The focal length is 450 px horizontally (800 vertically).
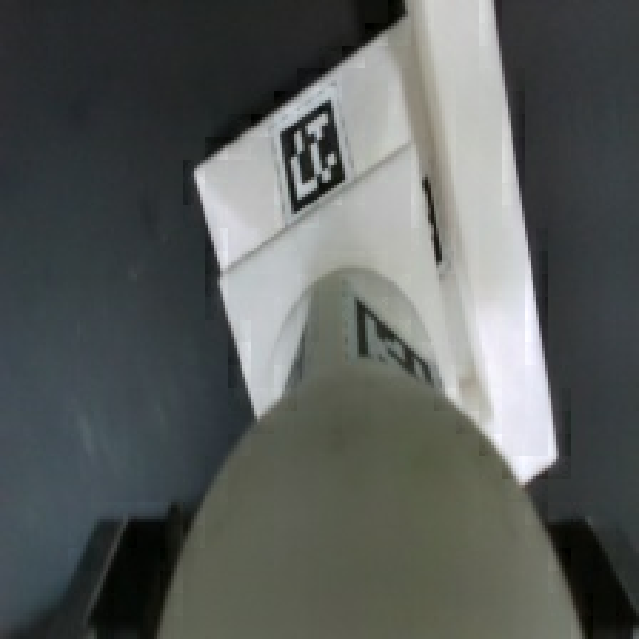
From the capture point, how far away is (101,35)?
0.171 metres

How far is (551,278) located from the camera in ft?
0.627

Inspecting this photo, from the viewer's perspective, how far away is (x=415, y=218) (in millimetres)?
121

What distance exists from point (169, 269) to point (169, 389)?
0.031 m

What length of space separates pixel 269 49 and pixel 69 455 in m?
0.133

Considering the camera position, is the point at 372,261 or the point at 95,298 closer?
the point at 372,261

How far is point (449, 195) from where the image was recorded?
0.160 metres

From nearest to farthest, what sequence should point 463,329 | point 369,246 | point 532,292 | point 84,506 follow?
point 369,246 → point 532,292 → point 463,329 → point 84,506

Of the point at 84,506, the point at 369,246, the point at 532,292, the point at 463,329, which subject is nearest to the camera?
the point at 369,246

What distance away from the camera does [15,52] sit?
171 mm

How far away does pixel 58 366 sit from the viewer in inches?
7.63

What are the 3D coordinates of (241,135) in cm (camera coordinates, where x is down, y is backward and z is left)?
(-4.0, -17.8, 3.3)

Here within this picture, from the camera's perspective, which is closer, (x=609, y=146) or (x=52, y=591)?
(x=609, y=146)

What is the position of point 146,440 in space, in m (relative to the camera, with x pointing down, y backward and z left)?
(0.032, -0.201, 0.079)

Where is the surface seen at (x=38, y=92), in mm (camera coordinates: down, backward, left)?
(-48, -174, 110)

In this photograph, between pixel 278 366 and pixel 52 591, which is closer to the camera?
pixel 278 366

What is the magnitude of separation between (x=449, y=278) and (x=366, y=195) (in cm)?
7.0

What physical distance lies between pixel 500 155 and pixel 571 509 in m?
0.115

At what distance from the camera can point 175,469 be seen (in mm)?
203

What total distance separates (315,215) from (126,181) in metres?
0.098

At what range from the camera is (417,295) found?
0.409 feet

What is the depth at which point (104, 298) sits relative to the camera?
0.620 feet
